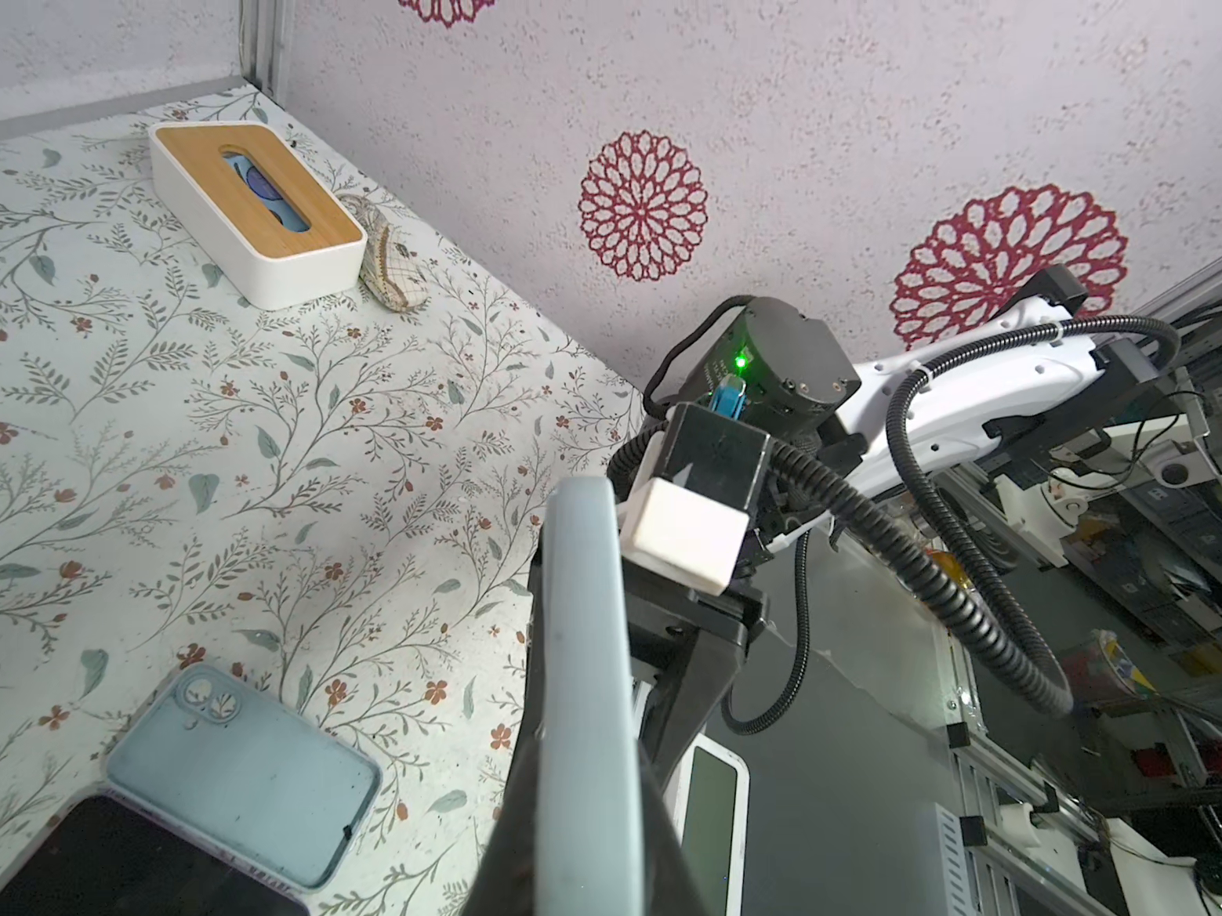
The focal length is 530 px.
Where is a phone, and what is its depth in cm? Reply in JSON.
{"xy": [116, 879], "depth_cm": 28.8}
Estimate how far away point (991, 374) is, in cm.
32.7
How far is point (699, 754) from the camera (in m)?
0.501
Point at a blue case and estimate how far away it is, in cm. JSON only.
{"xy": [220, 762], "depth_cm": 33.9}
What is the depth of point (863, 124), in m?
0.556
